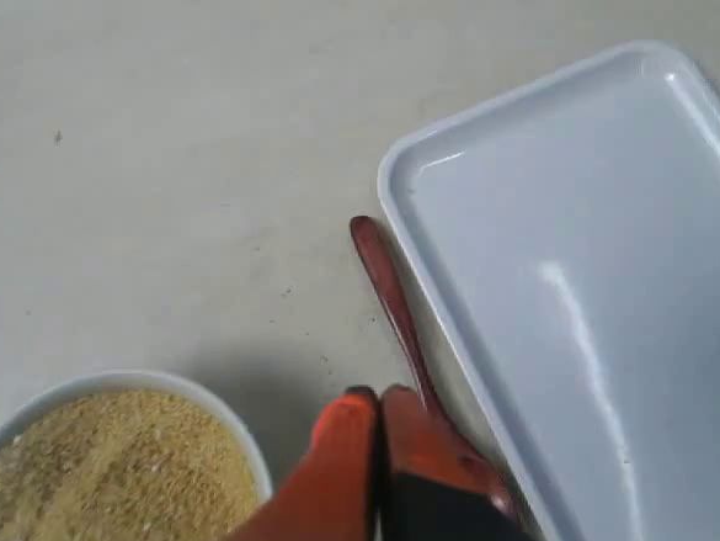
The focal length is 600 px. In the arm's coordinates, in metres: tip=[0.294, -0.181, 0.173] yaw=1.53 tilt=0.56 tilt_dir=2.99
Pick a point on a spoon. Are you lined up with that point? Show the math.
Spoon: pixel (389, 296)
Spot straight below the gripper: (353, 405)
Gap right in the picture ≈ 0.017 m
Gap up in the picture ≈ 0.053 m
Picture right, in the arm's axes = (cos(yaw), sin(yaw)) = (cos(1.53), sin(1.53)) = (0.041, 0.999)
Picture up, in the arm's axes = (-sin(yaw), cos(yaw)) = (-0.999, 0.041)
Move = gap right × picture right + gap up × picture up = 0.017 × (0.041, 0.999) + 0.053 × (-0.999, 0.041) = (-0.052, 0.019) m
Goal = tip + move = (0.294, -0.181) + (-0.052, 0.019) = (0.242, -0.162) m
Distance to move = √((-0.052)² + 0.019²) = 0.055 m
Lined up (within 0.02 m)? 0.055 ≥ 0.02, so no
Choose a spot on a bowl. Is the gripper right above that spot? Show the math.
Bowl: pixel (120, 475)
Spot straight below the gripper: (353, 405)
Gap right in the picture ≈ -0.095 m
Gap up in the picture ≈ -0.026 m
Picture right, in the arm's axes = (cos(yaw), sin(yaw)) = (cos(1.53), sin(1.53)) = (0.041, 0.999)
Picture up, in the arm's axes = (-sin(yaw), cos(yaw)) = (-0.999, 0.041)
Move = gap right × picture right + gap up × picture up = -0.095 × (0.041, 0.999) + (-0.026) × (-0.999, 0.041) = (0.022, -0.096) m
Goal = tip + move = (0.294, -0.181) + (0.022, -0.096) = (0.316, -0.277) m
Distance to move = √(0.022² + (-0.096)²) = 0.098 m
Lined up (within 0.02 m)? 0.098 ≥ 0.02, so no
